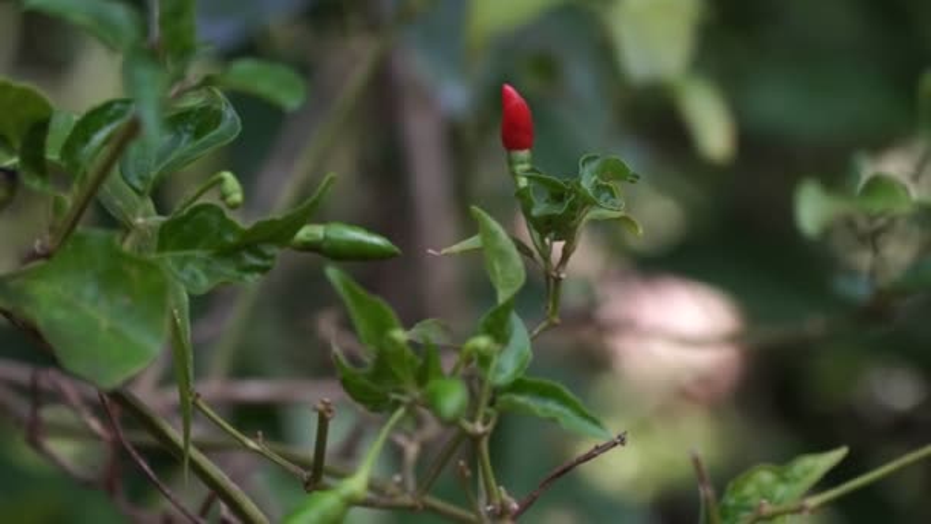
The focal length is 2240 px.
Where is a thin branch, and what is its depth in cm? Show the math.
Pixel: (251, 442)
Endpoints: (193, 402), (307, 480)
Size in pixels = sqrt((307 - 193)^2 + (480 - 402)^2) = 138 px
Actual size: about 3.4 cm
Distance = focal length * actual size / size in pixels = 2240 * 3.4 / 138 = 55.2 cm
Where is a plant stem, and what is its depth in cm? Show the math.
Pixel: (94, 184)
Endpoints: (49, 253), (135, 118)
Size in pixels = sqrt((135 - 49)^2 + (253 - 118)^2) = 160 px
Actual size: about 3.4 cm
Distance = focal length * actual size / size in pixels = 2240 * 3.4 / 160 = 47.6 cm
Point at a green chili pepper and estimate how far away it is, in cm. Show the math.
Pixel: (343, 242)
Endpoints: (294, 236), (400, 250)
Size in pixels = sqrt((400 - 294)^2 + (250 - 236)^2) = 107 px
Actual size: about 2.5 cm
Distance = focal length * actual size / size in pixels = 2240 * 2.5 / 107 = 52.3 cm
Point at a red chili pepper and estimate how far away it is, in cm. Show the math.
Pixel: (515, 120)
Endpoints: (509, 85), (519, 149)
Size in pixels = sqrt((519 - 509)^2 + (149 - 85)^2) = 65 px
Actual size: about 1.6 cm
Distance = focal length * actual size / size in pixels = 2240 * 1.6 / 65 = 55.1 cm
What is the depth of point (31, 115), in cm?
50.5
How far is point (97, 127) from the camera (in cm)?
50.6
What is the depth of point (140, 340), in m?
0.475
